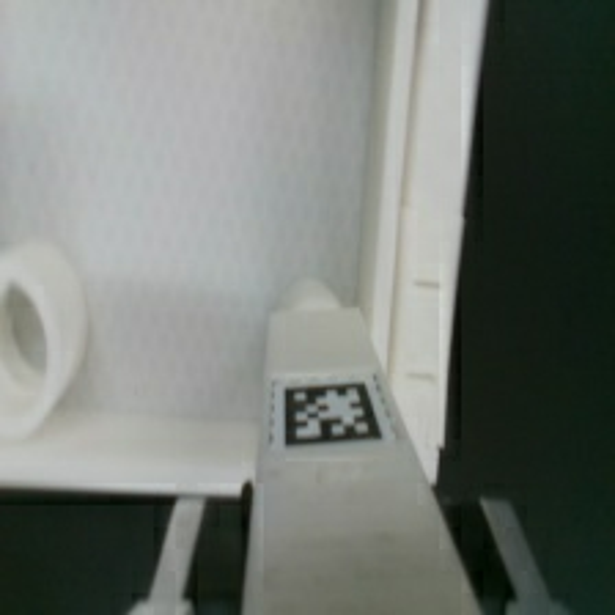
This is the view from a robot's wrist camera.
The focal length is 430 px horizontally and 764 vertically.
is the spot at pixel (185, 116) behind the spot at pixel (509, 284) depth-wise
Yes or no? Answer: no
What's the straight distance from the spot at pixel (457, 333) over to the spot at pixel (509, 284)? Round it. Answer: 3 centimeters
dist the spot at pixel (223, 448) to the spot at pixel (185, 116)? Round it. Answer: 7 centimeters
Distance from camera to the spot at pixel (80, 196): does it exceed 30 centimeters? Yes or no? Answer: no
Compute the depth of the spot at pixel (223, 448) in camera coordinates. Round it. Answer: 17 centimeters
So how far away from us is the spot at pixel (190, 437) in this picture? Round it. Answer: 17 centimeters
